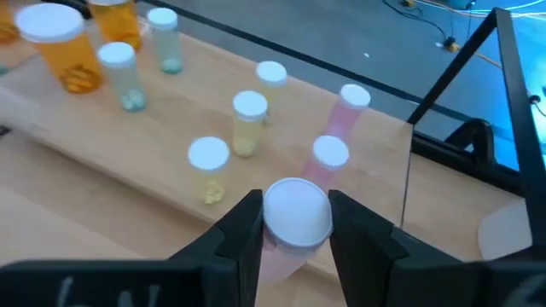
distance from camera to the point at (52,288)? ~1.3 inches.
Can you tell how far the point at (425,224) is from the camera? ~11.5 inches.
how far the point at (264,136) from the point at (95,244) ~7.0 inches.
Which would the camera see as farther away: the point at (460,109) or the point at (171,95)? The point at (460,109).
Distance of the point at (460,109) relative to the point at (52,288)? ~88.9 inches.
